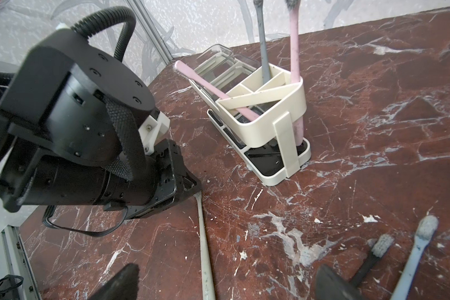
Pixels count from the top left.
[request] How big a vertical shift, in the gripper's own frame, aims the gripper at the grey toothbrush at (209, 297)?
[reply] 133 mm down
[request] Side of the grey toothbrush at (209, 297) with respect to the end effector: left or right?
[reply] left
